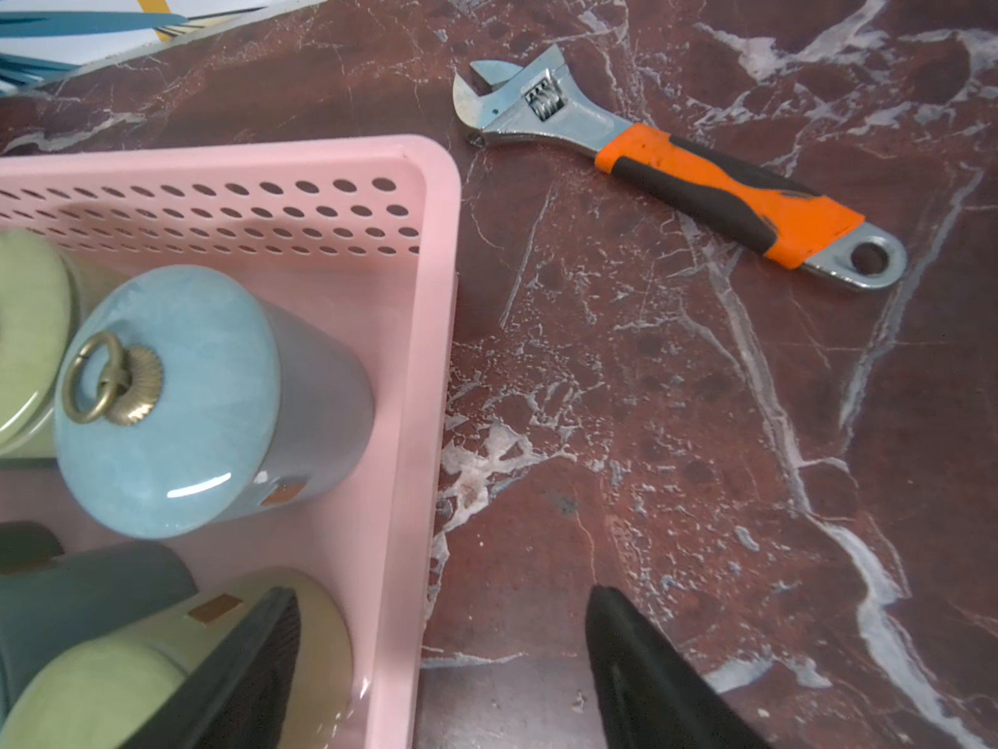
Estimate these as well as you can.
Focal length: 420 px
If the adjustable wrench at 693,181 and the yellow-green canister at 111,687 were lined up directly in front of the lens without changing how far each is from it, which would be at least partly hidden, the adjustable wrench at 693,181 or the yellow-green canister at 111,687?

the adjustable wrench

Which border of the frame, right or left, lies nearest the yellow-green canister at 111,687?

left

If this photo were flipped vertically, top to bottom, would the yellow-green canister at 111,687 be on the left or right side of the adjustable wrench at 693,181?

left

